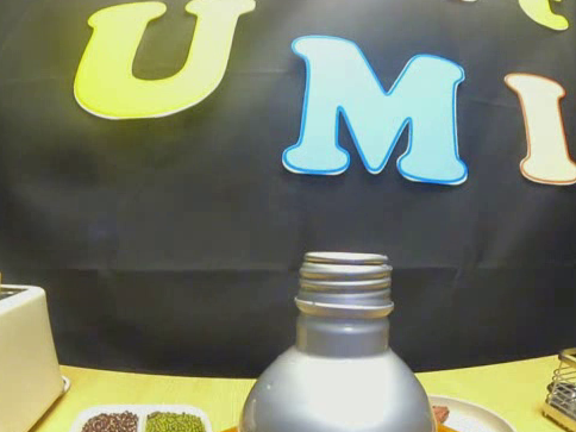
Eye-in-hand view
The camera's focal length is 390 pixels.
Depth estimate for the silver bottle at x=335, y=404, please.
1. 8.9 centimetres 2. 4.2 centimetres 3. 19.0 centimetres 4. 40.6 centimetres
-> 1. 8.9 centimetres
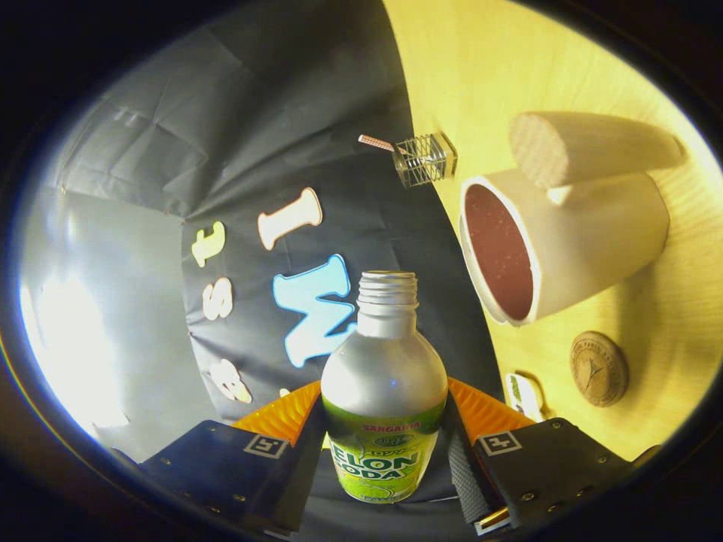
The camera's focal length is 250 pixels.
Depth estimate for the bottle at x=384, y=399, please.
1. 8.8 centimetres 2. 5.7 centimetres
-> 1. 8.8 centimetres
